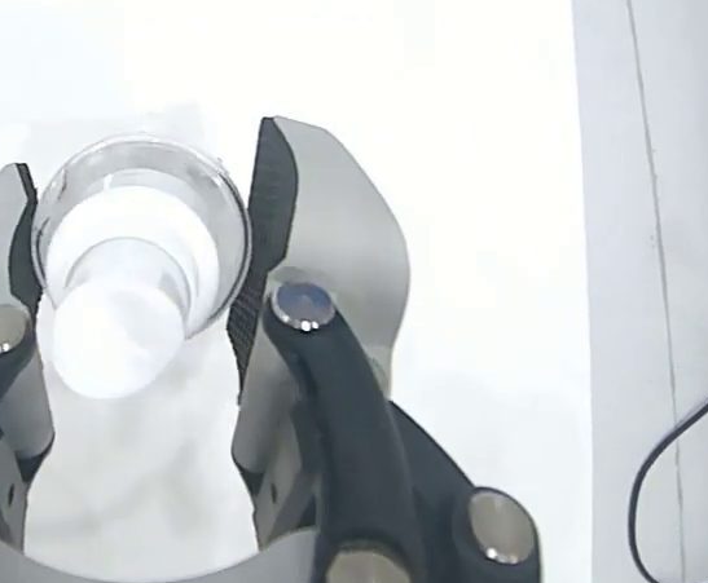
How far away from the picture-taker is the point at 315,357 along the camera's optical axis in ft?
0.287

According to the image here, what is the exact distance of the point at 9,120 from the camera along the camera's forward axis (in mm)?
183

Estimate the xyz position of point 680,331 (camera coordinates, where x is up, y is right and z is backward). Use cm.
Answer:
(-4.6, 39.3, -93.1)

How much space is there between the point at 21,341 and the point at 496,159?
0.608 ft

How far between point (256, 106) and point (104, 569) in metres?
0.166

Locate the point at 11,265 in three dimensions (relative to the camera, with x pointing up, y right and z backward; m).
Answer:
(0.001, -0.054, -0.092)

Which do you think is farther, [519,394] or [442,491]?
[519,394]

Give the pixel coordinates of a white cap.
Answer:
(135, 263)

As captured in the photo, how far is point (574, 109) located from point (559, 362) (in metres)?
0.088

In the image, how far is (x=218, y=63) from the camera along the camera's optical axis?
0.198 metres

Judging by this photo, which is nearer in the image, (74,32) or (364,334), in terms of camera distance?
(364,334)

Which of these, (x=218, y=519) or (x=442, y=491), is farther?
(x=218, y=519)

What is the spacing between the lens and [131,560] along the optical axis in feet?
0.750

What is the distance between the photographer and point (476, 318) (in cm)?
24.2

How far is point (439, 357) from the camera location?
24.1 cm

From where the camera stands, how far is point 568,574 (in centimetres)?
27.2

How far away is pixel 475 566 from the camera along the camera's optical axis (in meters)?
0.081
